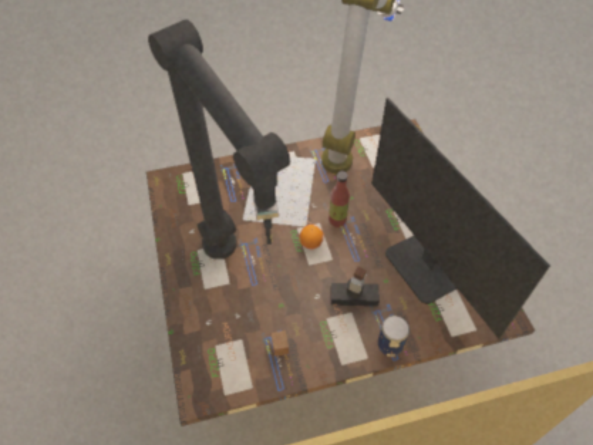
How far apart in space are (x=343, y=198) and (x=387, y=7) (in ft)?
2.086

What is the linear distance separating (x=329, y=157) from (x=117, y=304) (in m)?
1.150

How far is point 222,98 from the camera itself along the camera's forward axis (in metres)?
1.172

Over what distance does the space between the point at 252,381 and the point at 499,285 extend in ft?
2.303

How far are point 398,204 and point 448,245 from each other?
0.752 ft

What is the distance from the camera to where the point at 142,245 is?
2.626m

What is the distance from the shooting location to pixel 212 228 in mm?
1702

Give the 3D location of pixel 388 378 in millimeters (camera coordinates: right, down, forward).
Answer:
(360, 608, 2282)

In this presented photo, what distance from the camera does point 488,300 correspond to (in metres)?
1.540

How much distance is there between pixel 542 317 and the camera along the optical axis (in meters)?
2.436

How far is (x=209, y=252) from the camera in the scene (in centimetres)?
178.3

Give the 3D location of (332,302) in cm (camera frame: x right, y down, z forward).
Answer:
(10.4, 23.4, 170.5)

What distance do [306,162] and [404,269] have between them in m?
0.533

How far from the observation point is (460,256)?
1.575 m

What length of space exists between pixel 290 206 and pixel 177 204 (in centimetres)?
38.7

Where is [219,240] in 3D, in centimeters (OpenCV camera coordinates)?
(-23.4, 5.5, 173.8)

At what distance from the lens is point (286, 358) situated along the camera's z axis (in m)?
1.625

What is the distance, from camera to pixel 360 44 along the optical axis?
165.8 cm
